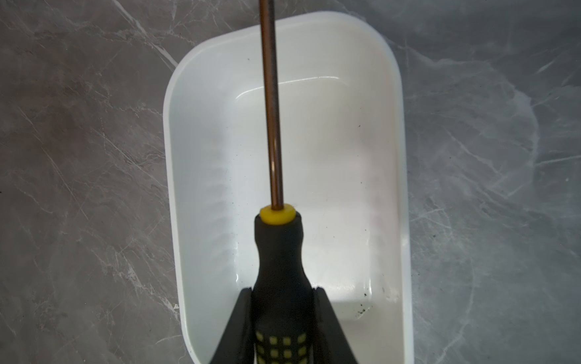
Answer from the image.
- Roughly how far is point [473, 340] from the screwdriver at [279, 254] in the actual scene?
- About 204 millimeters, straight-line.
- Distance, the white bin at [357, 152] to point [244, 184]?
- I get 109 millimeters.
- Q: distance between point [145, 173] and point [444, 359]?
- The distance is about 339 millimeters.
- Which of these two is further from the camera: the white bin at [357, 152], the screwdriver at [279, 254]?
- Probably the white bin.
